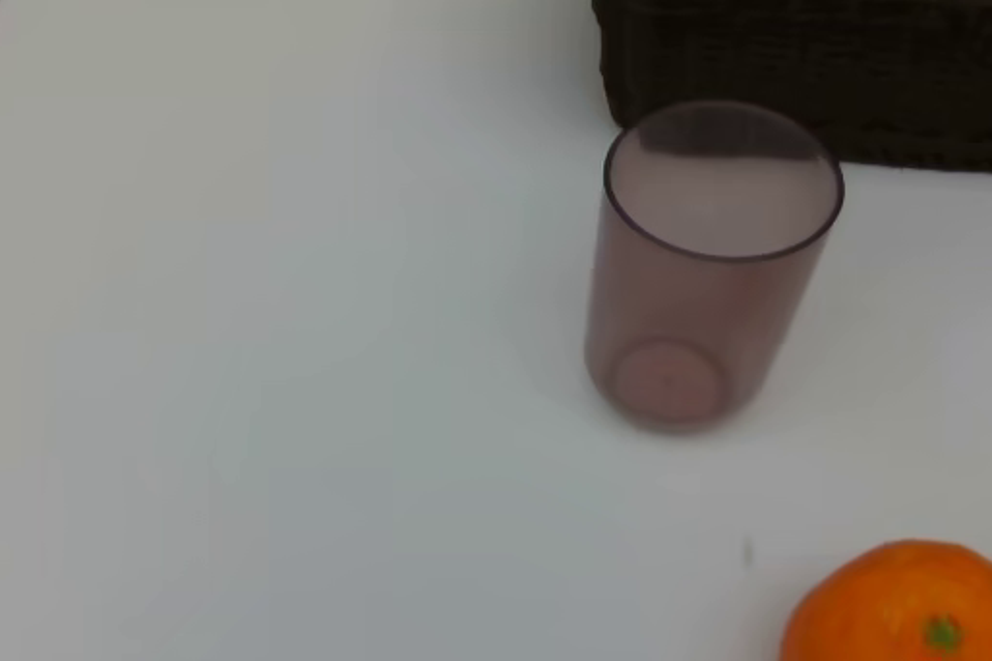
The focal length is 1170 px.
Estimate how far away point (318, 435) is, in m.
0.415
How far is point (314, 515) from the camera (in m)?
0.397
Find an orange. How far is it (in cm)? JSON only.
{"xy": [902, 638], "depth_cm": 31.7}
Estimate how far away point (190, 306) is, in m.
0.446
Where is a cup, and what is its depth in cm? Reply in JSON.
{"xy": [712, 263], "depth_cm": 33.6}
